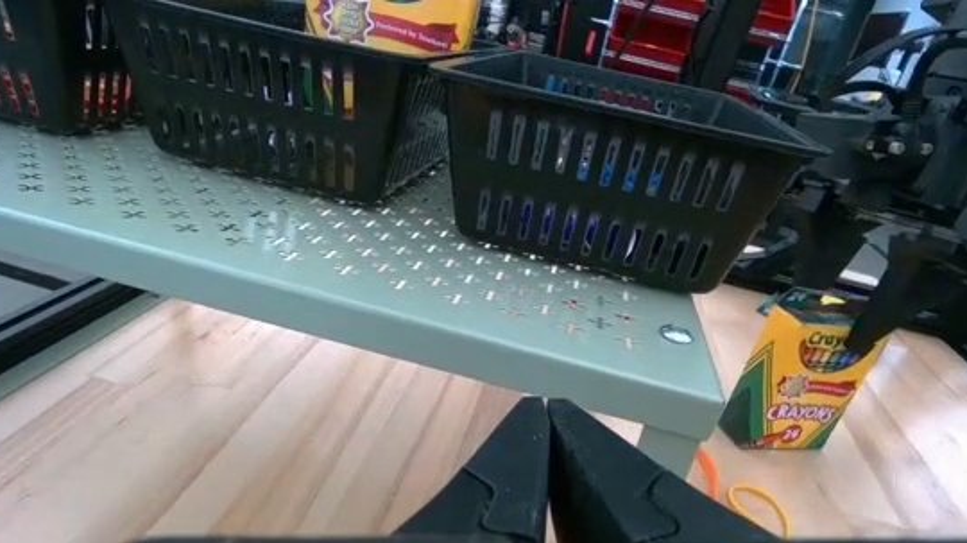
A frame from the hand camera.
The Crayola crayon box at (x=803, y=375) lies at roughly 36 cm from the camera.
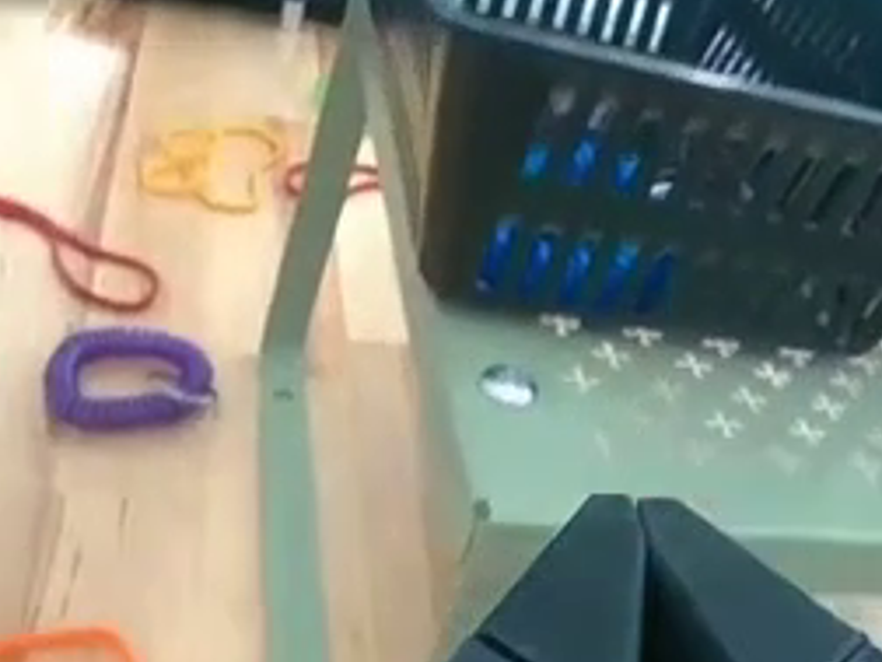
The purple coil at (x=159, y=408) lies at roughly 36 cm from the camera.
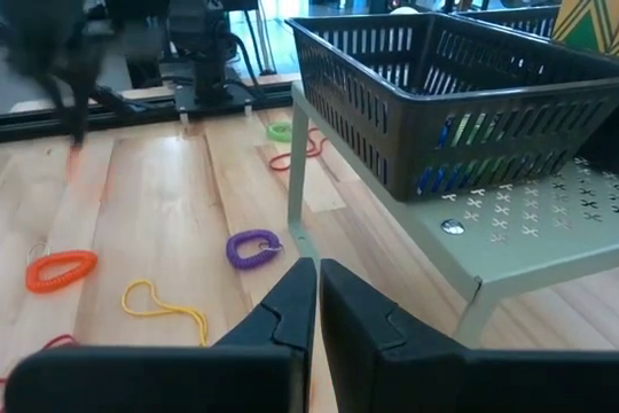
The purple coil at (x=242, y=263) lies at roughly 34 cm from the camera.
